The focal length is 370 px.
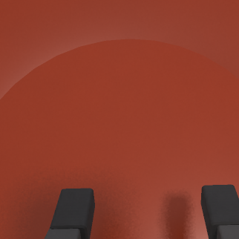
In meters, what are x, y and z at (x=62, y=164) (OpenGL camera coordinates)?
(-0.026, -0.021, -0.169)

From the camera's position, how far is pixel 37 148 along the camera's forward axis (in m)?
0.17

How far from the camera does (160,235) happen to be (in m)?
0.15

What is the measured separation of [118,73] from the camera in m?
0.18

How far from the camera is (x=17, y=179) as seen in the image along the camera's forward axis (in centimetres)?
16.8

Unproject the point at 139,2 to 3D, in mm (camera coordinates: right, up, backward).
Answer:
(10, 62, -192)

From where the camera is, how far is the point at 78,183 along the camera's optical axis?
16.5 centimetres

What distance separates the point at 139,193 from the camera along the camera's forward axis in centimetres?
16.1

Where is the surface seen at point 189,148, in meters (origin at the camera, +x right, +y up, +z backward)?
(0.032, -0.013, -0.167)

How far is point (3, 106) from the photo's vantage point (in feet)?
0.60

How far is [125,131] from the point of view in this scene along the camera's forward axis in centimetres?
17.2

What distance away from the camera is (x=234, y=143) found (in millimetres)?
166
